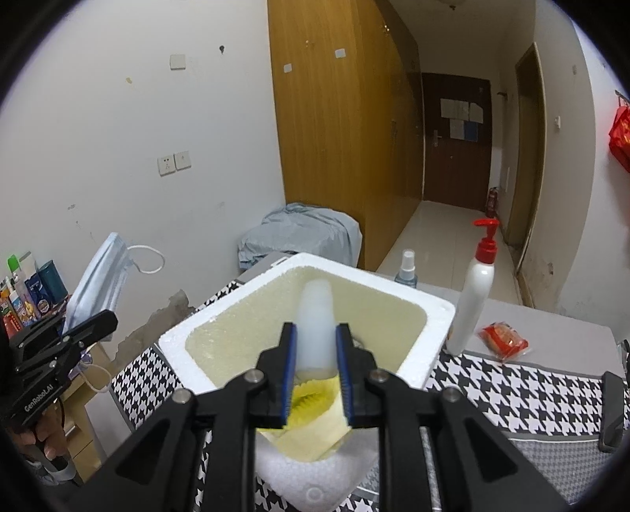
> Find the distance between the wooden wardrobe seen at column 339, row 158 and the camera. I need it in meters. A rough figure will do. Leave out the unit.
1.3
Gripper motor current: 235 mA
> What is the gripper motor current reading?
235 mA
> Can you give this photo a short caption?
Gripper holding a white object over a foam box
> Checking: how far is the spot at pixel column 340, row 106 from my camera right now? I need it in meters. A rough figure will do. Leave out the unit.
1.1
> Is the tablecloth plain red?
No, it's black and white
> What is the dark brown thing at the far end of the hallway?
A door
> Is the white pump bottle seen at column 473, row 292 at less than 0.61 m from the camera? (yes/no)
Yes.
